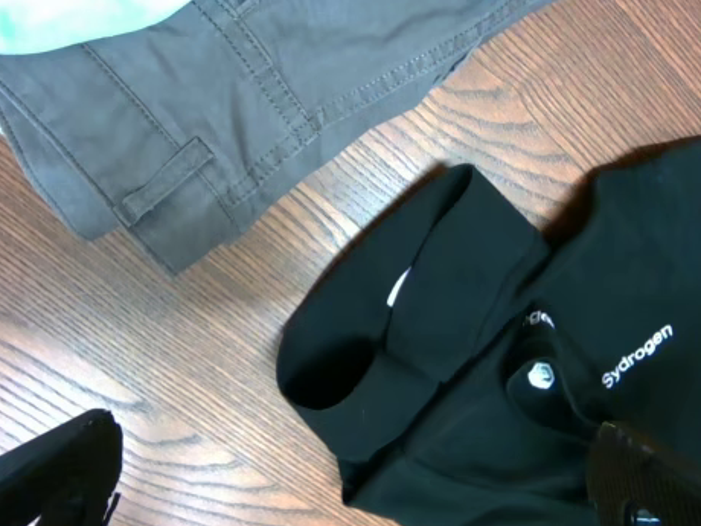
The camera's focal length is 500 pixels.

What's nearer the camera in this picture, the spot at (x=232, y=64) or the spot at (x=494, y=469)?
spot at (x=232, y=64)
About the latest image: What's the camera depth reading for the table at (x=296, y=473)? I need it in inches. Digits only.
12.6
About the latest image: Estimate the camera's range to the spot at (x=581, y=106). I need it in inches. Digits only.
12.2
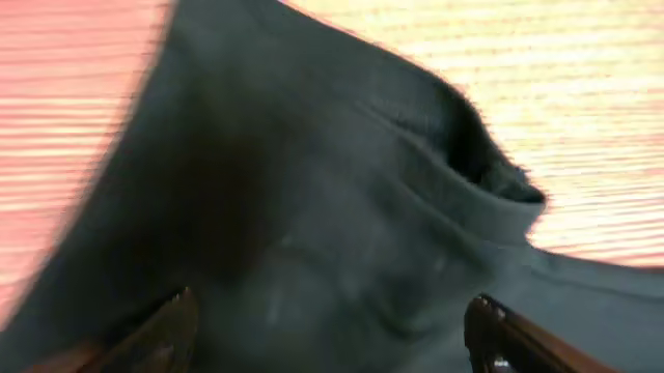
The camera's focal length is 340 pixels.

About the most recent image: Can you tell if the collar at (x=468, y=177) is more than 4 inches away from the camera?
yes
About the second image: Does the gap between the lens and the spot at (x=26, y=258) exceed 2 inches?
yes
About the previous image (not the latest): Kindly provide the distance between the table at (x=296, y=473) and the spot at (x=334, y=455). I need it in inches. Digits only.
1.1
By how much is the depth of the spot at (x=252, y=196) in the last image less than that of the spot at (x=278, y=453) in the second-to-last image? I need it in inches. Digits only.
7.4
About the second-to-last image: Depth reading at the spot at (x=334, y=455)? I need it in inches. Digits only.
12.7
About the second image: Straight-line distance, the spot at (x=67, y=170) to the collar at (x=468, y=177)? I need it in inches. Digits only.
6.0
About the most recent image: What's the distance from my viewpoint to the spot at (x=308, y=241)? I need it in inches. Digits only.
5.2
